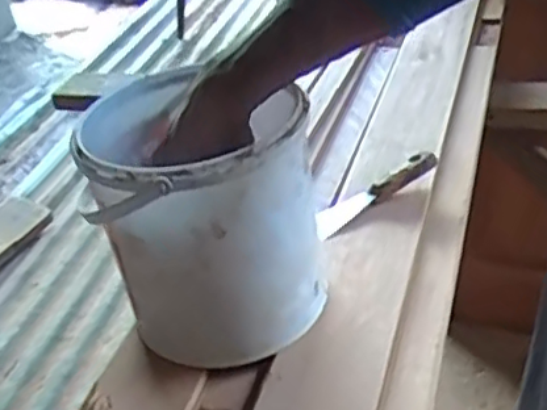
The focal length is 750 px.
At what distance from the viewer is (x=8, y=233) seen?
206.6cm

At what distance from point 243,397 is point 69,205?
179.9 centimetres

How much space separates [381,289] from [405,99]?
383 millimetres

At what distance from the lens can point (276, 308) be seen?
2.003 ft

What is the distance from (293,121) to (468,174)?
0.362m

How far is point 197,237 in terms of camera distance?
1.810 feet

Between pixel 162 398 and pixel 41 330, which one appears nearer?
pixel 162 398

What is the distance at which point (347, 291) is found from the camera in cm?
67.4

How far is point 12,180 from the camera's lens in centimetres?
240.5

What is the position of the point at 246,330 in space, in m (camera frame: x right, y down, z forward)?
(-0.022, 0.103, 0.614)

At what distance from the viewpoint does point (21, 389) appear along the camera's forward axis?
159.8cm

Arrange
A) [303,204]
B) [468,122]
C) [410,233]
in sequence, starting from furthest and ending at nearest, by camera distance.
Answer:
1. [468,122]
2. [410,233]
3. [303,204]

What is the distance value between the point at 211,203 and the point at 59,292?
145.0 cm

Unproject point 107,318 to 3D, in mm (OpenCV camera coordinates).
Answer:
(-394, 269, 1788)

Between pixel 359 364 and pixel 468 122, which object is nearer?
pixel 359 364

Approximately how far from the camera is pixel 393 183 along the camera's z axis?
771mm

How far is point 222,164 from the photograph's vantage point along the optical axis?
0.517m

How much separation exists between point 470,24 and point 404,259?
0.579 metres

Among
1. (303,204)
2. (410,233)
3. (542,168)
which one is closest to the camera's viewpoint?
(303,204)

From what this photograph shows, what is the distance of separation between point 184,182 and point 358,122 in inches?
18.89

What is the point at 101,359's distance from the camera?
1682 millimetres

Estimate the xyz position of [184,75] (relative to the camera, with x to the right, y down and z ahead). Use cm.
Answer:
(-8.1, -11.8, 68.9)

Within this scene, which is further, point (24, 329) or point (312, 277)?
point (24, 329)
